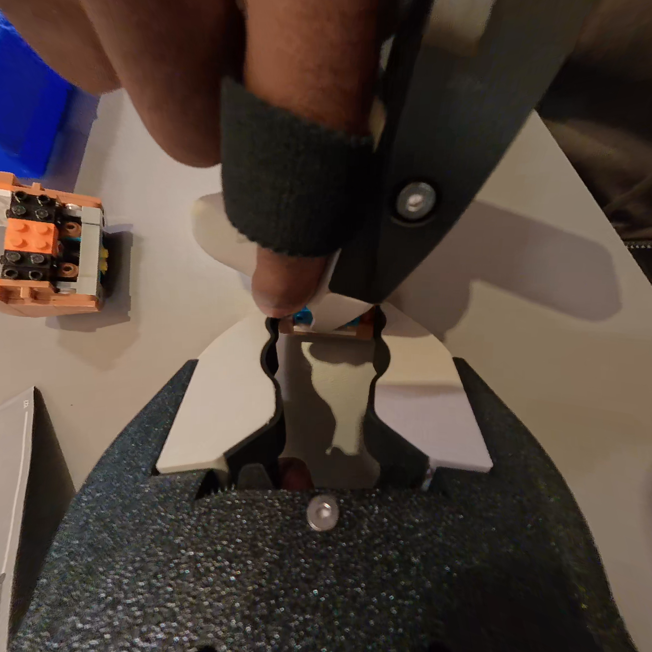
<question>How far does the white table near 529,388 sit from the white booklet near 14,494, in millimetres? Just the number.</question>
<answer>259</answer>
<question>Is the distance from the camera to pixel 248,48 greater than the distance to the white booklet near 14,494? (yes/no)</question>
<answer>no</answer>
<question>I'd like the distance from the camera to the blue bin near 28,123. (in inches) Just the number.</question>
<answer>6.4</answer>
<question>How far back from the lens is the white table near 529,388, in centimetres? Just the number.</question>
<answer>14.5</answer>
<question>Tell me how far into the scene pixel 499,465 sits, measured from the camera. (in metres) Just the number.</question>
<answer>0.061</answer>
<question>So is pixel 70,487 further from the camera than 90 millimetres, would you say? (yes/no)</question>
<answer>yes</answer>
